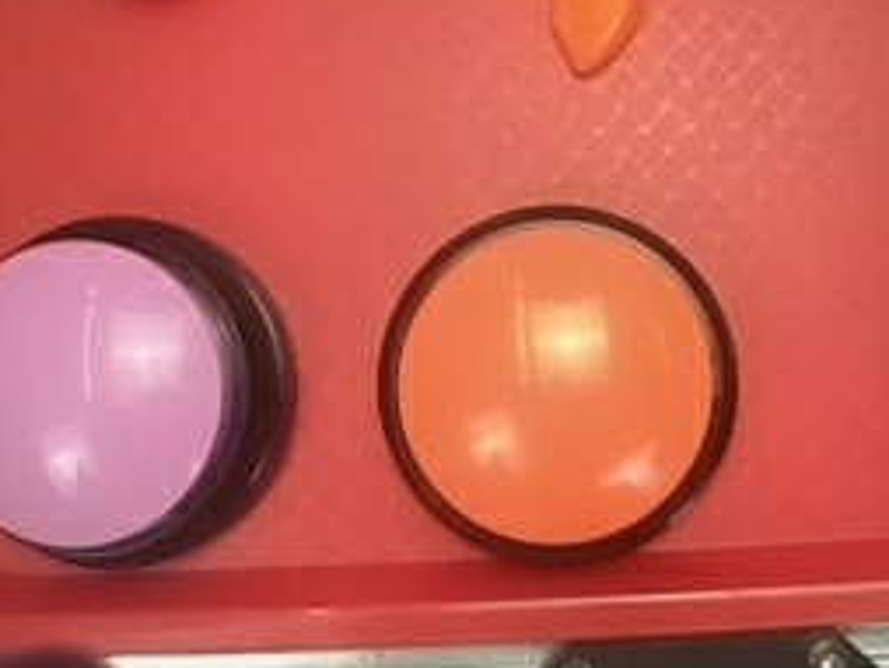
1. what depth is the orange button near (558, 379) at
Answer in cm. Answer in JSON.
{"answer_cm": 25.5}
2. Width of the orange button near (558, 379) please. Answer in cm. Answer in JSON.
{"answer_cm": 8.0}
